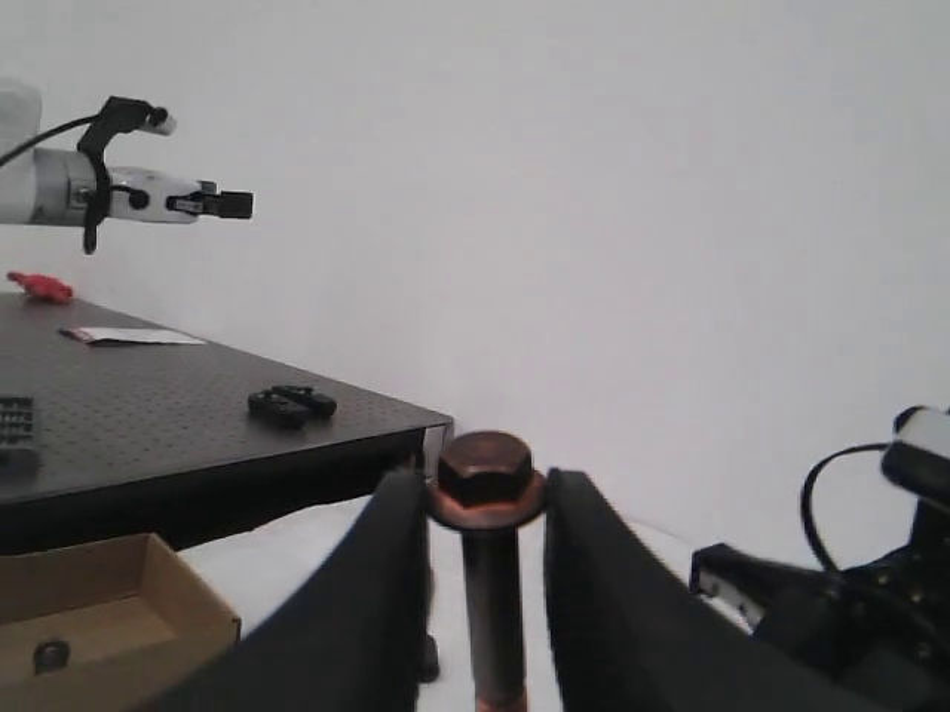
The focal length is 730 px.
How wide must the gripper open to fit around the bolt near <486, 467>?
~0.6 inches
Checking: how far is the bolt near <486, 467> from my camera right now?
~4.4 inches
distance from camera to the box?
~21.0 inches
